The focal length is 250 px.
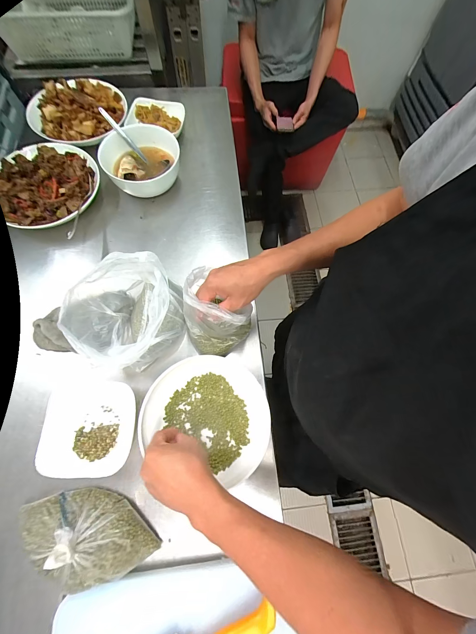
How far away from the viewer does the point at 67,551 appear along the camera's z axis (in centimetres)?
34.5

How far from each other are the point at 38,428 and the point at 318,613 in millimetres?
503

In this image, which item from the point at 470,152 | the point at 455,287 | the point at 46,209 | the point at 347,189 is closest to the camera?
the point at 455,287

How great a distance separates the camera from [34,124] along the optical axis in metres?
0.650

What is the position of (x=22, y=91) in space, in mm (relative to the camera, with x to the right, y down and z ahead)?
(-648, -680, 760)

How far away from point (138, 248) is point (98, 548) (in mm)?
548

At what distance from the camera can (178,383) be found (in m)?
0.483

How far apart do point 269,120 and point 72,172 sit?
84.7 cm

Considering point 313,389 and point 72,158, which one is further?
point 72,158

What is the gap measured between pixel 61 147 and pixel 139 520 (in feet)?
2.703

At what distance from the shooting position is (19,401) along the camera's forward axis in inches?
19.01

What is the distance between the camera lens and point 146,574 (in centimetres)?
38.2

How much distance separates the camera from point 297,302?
1.472 m

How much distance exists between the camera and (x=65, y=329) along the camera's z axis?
432 mm

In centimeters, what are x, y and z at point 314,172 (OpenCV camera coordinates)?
(51.0, -97.0, 168.7)

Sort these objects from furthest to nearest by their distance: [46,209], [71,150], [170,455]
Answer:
[71,150] > [46,209] > [170,455]

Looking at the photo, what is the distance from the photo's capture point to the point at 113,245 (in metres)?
0.594

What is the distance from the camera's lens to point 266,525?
0.931ft

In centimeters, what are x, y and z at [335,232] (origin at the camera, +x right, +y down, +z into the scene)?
(15.0, -13.0, 38.8)

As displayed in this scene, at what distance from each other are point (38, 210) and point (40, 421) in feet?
1.447

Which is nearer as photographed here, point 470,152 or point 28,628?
point 470,152

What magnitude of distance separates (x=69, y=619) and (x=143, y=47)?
1379 mm

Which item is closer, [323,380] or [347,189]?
[323,380]
